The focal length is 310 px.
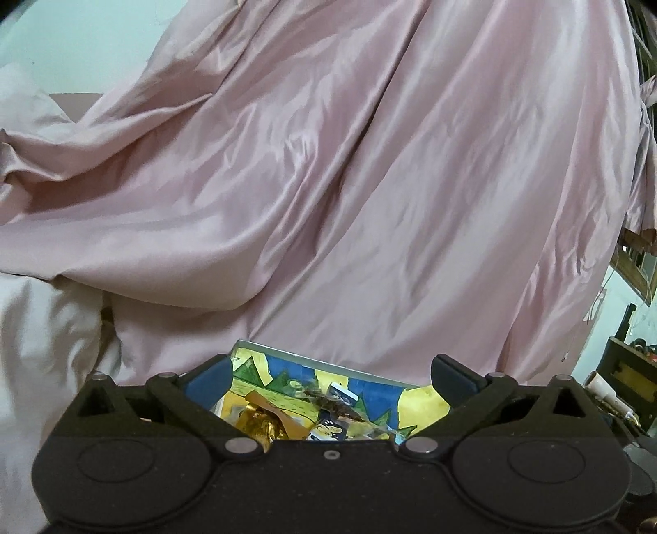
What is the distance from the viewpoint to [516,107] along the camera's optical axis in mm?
436

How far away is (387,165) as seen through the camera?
0.40 m

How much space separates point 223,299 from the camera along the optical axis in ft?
1.02

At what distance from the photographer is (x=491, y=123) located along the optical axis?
18.20 inches

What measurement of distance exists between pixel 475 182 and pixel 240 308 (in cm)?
43.8

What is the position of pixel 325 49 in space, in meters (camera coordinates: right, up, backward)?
(-0.010, 0.357, -0.371)

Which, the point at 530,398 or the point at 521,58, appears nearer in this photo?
the point at 530,398

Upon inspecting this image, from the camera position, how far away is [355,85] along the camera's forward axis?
38.3cm

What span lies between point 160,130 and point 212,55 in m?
0.11

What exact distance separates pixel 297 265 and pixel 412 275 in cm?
21.6

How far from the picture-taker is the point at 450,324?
0.54m

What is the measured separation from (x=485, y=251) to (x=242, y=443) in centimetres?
52.5

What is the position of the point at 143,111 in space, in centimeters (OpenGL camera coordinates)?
(-20.6, 18.8, -25.0)

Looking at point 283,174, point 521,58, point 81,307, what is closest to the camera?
point 81,307

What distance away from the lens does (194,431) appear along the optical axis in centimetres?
6.5

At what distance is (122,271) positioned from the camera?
0.19 meters

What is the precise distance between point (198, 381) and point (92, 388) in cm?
4.2

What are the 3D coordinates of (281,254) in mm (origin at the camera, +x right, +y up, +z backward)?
(-61, 35, -368)

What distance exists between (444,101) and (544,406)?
0.59 m

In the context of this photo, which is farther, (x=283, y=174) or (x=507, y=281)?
(x=507, y=281)

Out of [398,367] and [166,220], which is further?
[398,367]

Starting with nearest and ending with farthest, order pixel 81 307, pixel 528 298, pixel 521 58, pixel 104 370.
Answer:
pixel 81 307
pixel 104 370
pixel 521 58
pixel 528 298

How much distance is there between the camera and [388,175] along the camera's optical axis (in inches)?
19.83
